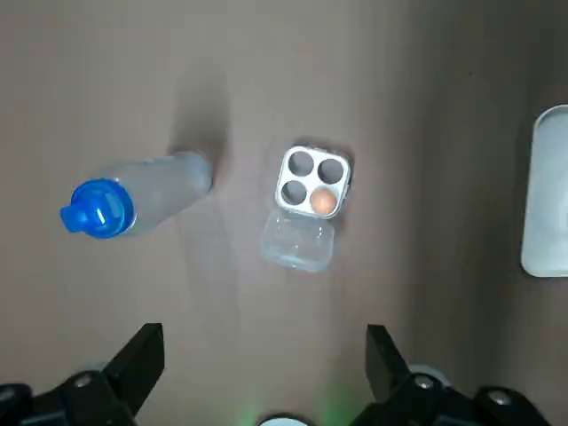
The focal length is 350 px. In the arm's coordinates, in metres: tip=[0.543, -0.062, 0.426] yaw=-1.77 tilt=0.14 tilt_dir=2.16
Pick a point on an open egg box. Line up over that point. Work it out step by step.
Open egg box: at (311, 183)
Where the gripper would land: (308, 194)
Offset right in the image ~ 0.003 m
Offset up in the image ~ 0.017 m
Image right, in the arm's axes = (cos(yaw), sin(yaw)) = (cos(-1.77), sin(-1.77)) = (-0.198, -0.980)
Image up, in the arm's axes = (-sin(yaw), cos(yaw)) = (0.980, -0.198)
Move = offset right * image right + offset up * image up = 0.003 * (-0.198, -0.980) + 0.017 * (0.980, -0.198) = (0.016, -0.006) m
Target = tip + move = (0.543, -0.062) + (0.016, -0.006) = (0.559, -0.068) m
Length of the move = sqrt(0.016**2 + (-0.006)**2) = 0.017 m
Lined up before the move (within 0.02 m)? 0.017 < 0.02, so yes
